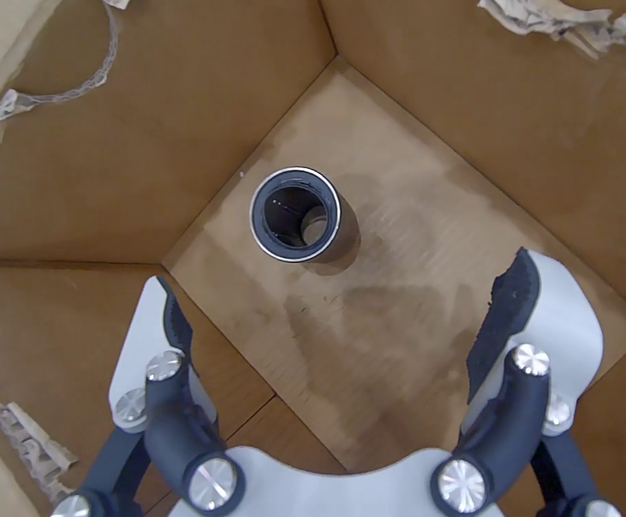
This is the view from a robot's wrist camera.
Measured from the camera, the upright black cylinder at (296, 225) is 229 millimetres away.
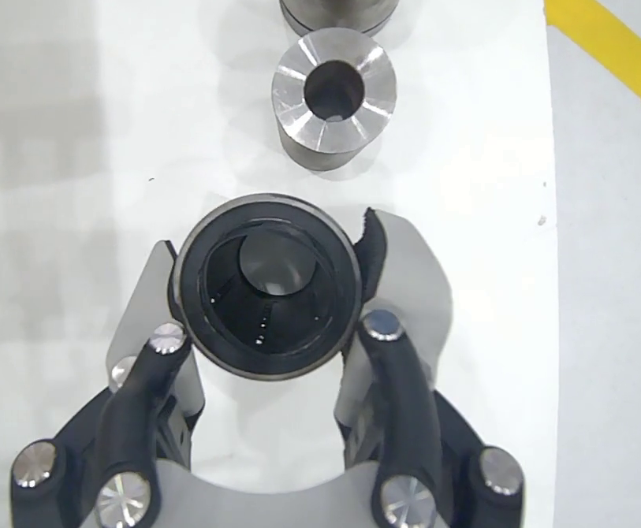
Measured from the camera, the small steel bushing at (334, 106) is 117 millimetres away.
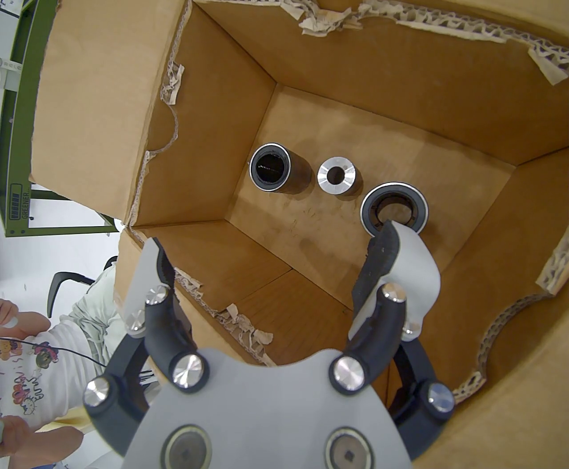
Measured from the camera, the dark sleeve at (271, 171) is 247 millimetres away.
